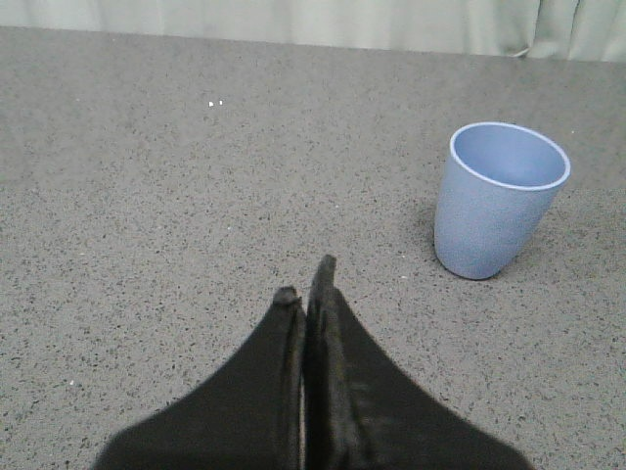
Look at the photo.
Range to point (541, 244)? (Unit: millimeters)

413 mm, roughly.

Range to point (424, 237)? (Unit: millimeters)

413 mm, roughly.

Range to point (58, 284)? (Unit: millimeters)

356 mm, roughly.

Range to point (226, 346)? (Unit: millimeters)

325 mm, roughly.

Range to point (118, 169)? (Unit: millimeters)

460 mm, roughly.

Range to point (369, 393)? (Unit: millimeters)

74 mm, roughly.

